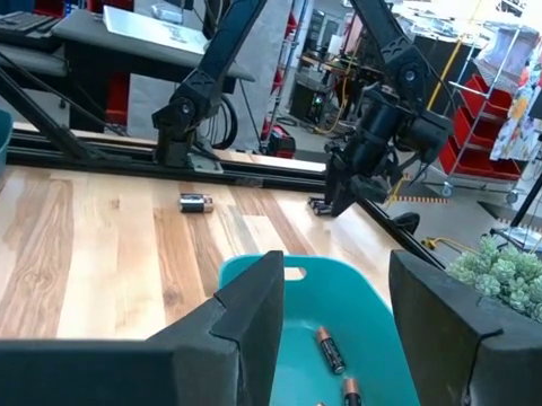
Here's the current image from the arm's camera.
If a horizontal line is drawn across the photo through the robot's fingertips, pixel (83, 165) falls above it.
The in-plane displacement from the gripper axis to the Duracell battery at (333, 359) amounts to 2.2 cm right and 20.4 cm down.
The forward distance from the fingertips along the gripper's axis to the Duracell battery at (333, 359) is 17.8 cm.
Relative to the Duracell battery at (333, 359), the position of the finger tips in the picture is higher.
